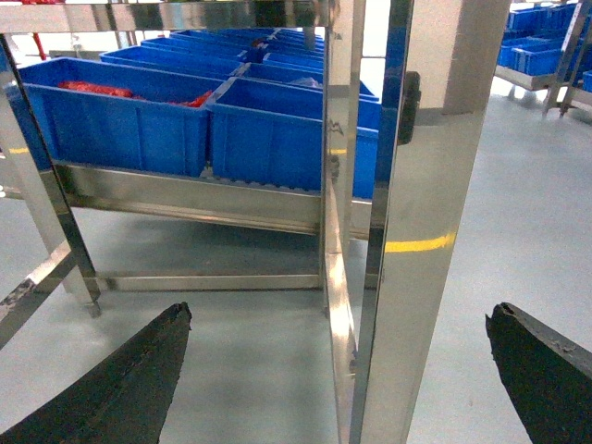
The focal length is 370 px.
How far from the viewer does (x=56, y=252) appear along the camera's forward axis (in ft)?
2.530

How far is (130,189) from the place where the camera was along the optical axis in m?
0.843

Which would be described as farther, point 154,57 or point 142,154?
point 154,57

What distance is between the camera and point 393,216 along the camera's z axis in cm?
19.5

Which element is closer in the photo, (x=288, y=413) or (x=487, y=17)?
(x=487, y=17)

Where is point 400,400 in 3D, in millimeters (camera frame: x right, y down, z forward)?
(74, 129, 281)

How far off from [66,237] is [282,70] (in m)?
0.995

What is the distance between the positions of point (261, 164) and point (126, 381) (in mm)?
815

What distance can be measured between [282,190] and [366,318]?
64.3 cm

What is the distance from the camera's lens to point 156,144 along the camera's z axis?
83.5 centimetres

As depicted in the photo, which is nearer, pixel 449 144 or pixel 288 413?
pixel 449 144

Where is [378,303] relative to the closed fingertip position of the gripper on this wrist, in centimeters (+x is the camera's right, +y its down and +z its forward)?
(3.7, 2.1, 12.4)

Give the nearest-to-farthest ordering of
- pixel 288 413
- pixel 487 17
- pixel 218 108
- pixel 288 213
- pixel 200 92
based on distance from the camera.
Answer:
1. pixel 487 17
2. pixel 288 413
3. pixel 218 108
4. pixel 288 213
5. pixel 200 92

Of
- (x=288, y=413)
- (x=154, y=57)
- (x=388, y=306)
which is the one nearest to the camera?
(x=388, y=306)

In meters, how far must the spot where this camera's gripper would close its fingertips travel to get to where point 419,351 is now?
0.169

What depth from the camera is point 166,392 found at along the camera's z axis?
91mm

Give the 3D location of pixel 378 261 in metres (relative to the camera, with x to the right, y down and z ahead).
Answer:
(0.043, 0.017, 0.212)

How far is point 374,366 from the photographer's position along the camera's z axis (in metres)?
0.255

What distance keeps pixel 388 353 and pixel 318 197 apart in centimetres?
62.8

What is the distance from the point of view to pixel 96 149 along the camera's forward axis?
2.756ft

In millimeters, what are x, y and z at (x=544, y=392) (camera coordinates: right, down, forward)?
(51, 34, 78)

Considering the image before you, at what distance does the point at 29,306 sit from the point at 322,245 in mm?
569

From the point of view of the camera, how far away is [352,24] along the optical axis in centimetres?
55.3

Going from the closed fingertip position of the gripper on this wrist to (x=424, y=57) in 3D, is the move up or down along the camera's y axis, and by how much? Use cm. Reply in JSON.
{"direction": "up", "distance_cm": 9.6}

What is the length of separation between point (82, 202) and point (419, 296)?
0.868 meters

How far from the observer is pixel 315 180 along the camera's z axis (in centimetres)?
89.5

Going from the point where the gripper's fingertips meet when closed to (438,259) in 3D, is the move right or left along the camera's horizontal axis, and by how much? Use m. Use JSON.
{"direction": "right", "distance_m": 0.066}
